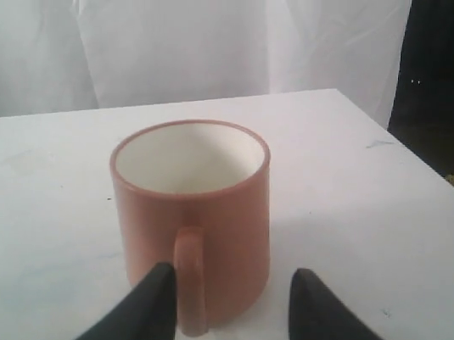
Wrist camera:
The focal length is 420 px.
If you measured the mug with a tape, what would you get along its longest side?
A) 17.1 cm
B) 5.5 cm
C) 8.0 cm
D) 11.7 cm
D
Width across the mug, please.
A) 17.4 cm
B) 26.2 cm
C) 7.7 cm
D) 11.6 cm
C
distance from camera to the mug?
A) 109.7 cm
B) 26.0 cm
C) 67.8 cm
D) 42.0 cm
B
